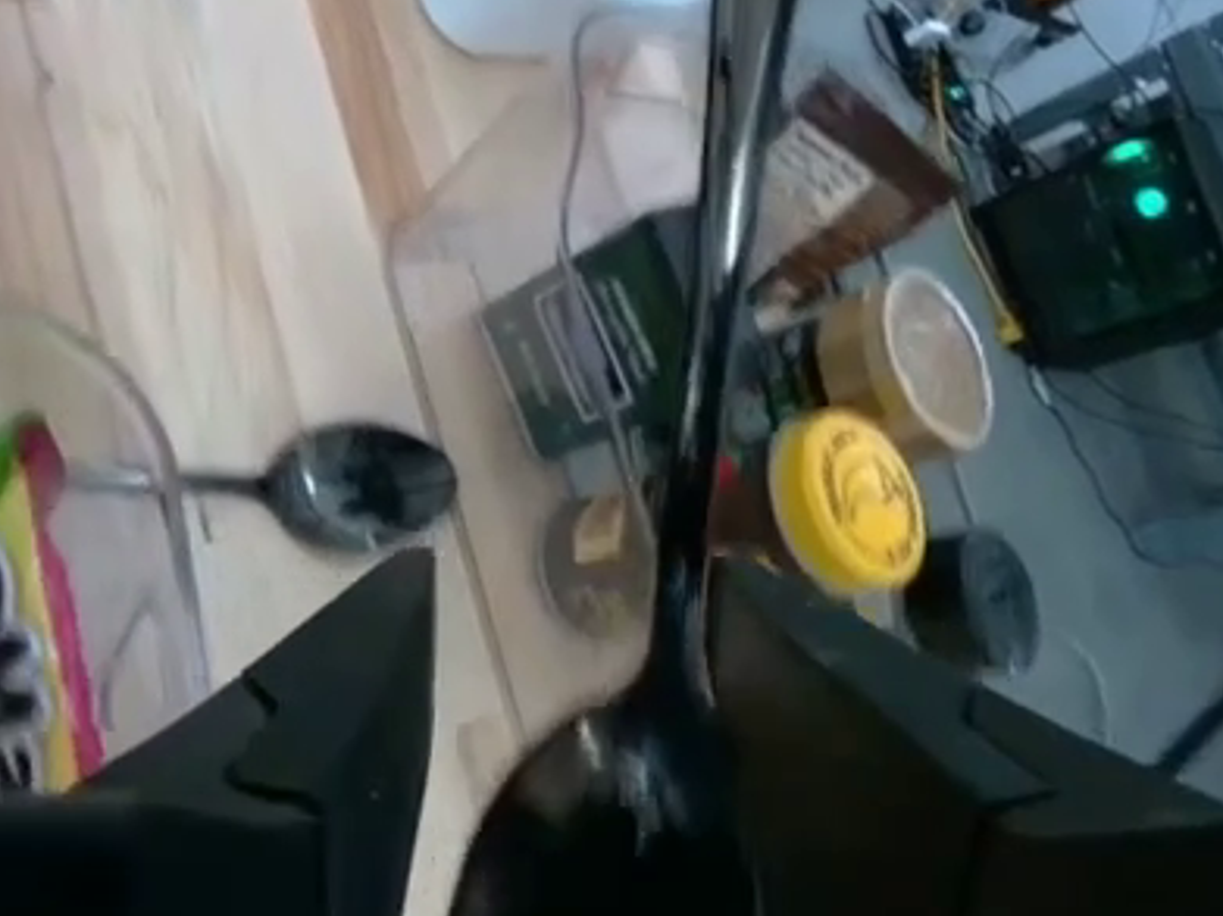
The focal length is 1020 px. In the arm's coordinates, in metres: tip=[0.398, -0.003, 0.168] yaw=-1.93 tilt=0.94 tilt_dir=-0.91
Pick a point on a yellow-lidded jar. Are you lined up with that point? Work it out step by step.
Yellow-lidded jar: at (839, 476)
Going straight down, the gripper lands at: (91, 740)
Gap right in the picture ~ 0.149 m
Gap up in the picture ~ 0.067 m
Picture right, in the arm's axes = (cos(yaw), sin(yaw)) = (cos(-1.93), sin(-1.93)) = (-0.352, -0.936)
Picture up, in the arm's axes = (-sin(yaw), cos(yaw)) = (0.936, -0.352)
Move = gap right * picture right + gap up * picture up = 0.149 * (-0.352, -0.936) + 0.067 * (0.936, -0.352) = (0.010, -0.163) m
Goal = tip + move = (0.398, -0.003) + (0.010, -0.163) = (0.408, -0.166) m
Length of the move = sqrt(0.010**2 + (-0.163)**2) = 0.163 m
Lined up (within 0.02 m)? 0.163 >= 0.02, so no
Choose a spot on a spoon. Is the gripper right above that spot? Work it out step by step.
Spoon: at (602, 889)
Going straight down, the gripper lands at: (91, 740)
Gap right in the picture ~ 0.006 m
Gap up in the picture ~ -0.029 m
Picture right, in the arm's axes = (cos(yaw), sin(yaw)) = (cos(-1.93), sin(-1.93)) = (-0.352, -0.936)
Picture up, in the arm's axes = (-sin(yaw), cos(yaw)) = (0.936, -0.352)
Move = gap right * picture right + gap up * picture up = 0.006 * (-0.352, -0.936) + (-0.029) * (0.936, -0.352) = (-0.029, 0.005) m
Goal = tip + move = (0.398, -0.003) + (-0.029, 0.005) = (0.369, 0.002) m
Length of the move = sqrt((-0.029)**2 + 0.005**2) = 0.029 m
Lined up (within 0.02 m)? 0.029 >= 0.02, so no
